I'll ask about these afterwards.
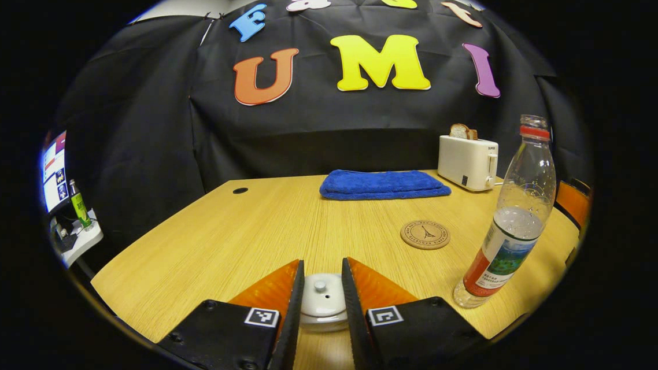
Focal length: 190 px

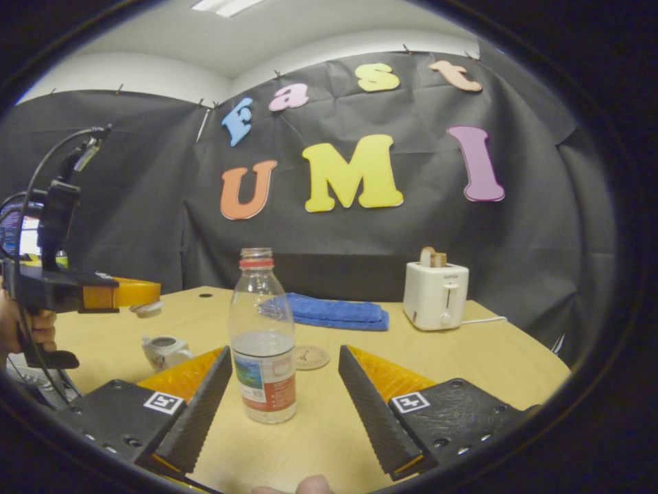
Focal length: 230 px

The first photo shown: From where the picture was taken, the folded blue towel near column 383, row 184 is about 17.6 inches away.
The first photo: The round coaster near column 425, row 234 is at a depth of 10.2 inches.
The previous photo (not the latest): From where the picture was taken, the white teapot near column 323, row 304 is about 3.9 inches away.
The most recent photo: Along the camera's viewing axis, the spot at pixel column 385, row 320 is 19.5 inches out.
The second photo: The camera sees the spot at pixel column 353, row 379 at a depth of 4.2 inches.
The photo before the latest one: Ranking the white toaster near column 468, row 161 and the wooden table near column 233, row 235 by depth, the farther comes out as the white toaster.
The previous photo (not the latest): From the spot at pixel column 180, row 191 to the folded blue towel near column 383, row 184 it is 31.3 inches.
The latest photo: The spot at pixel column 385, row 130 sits 26.7 inches from the camera.
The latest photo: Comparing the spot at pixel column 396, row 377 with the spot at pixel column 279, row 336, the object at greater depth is the spot at pixel column 279, row 336.
